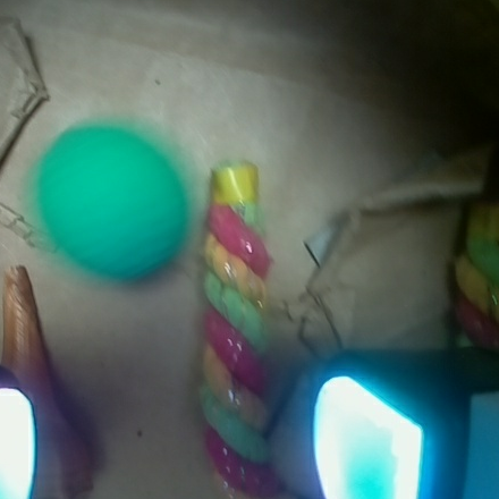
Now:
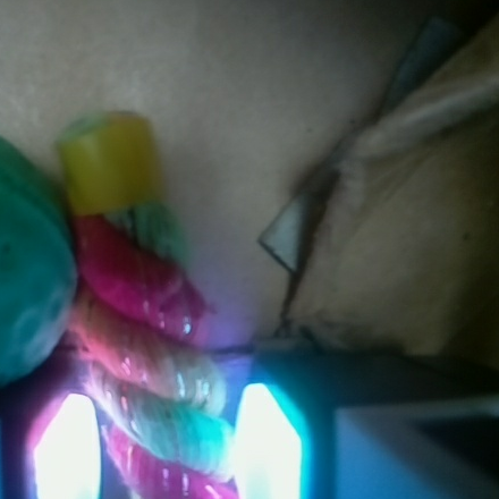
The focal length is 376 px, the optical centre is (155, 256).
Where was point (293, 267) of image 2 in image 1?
[319, 262]
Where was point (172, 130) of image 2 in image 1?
[276, 176]
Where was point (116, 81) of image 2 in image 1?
[255, 146]
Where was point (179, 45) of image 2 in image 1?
[291, 137]
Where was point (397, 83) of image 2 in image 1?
[401, 181]
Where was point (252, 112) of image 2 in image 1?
[318, 177]
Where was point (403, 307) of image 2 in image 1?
[376, 302]
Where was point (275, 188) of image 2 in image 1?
[320, 217]
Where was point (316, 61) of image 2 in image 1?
[359, 160]
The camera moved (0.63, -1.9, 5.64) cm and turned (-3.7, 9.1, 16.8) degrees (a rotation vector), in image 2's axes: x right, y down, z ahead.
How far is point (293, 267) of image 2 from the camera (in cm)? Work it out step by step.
In image 1: (319, 262)
Lens distortion: small
Without the rotation = (319, 262) rotated by (3.7, -9.1, -16.8) degrees = (245, 201)
Disparity in y = 201 − 267 = -66 px
Pixels from centre = 201 − 256 = -55 px
Depth = (focal length × move down − pixels from centre × move ahead) / disparity = (376 × (-1.9) − (-55) × 5.64) / (-66) = (-714.4 − (-310.2)) / (-66) = -404.2 / (-66) = 6.1 cm
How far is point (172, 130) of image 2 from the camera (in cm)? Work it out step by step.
In image 1: (276, 176)
Lens distortion: small
Without the rotation = (276, 176) rotated by (3.7, -9.1, -16.8) degrees = (184, 131)
Disparity in x = 184 − 172 = 12 px
Pixels from centre = 184 − 155 = 29 px
Depth = (focal length × move right − pixels from centre × move ahead) / disparity = (376 × 0.63 − 29 × 5.64) / 12 = (236.88 − 163.56) / 12 = 73.32 / 12 = 6.1 cm
